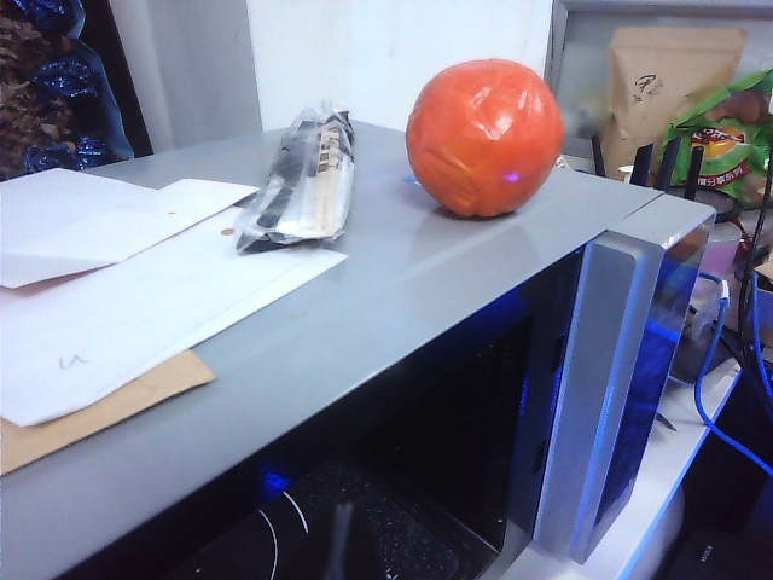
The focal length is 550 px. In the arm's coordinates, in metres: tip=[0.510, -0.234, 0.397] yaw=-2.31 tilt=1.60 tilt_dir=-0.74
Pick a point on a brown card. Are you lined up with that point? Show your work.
Brown card: pixel (25, 444)
Spot straight below the gripper: below the image
Gap right in the image ≈ -0.089 m
Gap up in the image ≈ 0.041 m
Image right, in the arm's axes = (cos(yaw), sin(yaw)) = (cos(-2.31), sin(-2.31)) = (-0.674, -0.739)
Image up, in the arm's axes = (-sin(yaw), cos(yaw)) = (0.739, -0.674)
Move = gap right × image right + gap up × image up = -0.089 × (-0.674, -0.739) + 0.041 × (0.739, -0.674) = (0.090, 0.038) m
New position = tip + move = (0.510, -0.234) + (0.090, 0.038) = (0.600, -0.196) m
Length of the move = √(0.090² + 0.038²) = 0.098 m
Lined up (within 0.02 m)? 0.098 ≥ 0.02, so no
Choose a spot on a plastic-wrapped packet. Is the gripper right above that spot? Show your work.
Plastic-wrapped packet: pixel (302, 204)
Spot straight below the gripper: below the image
Gap right in the image ≈ -0.039 m
Gap up in the image ≈ 0.190 m
Image right, in the arm's axes = (cos(yaw), sin(yaw)) = (cos(-2.31), sin(-2.31)) = (-0.674, -0.739)
Image up, in the arm's axes = (-sin(yaw), cos(yaw)) = (0.739, -0.674)
Move = gap right × image right + gap up × image up = -0.039 × (-0.674, -0.739) + 0.190 × (0.739, -0.674) = (0.167, -0.099) m
New position = tip + move = (0.510, -0.234) + (0.167, -0.099) = (0.677, -0.333) m
Length of the move = √(0.167² + (-0.099)²) = 0.194 m
Lined up (within 0.02 m)? 0.194 ≥ 0.02, so no
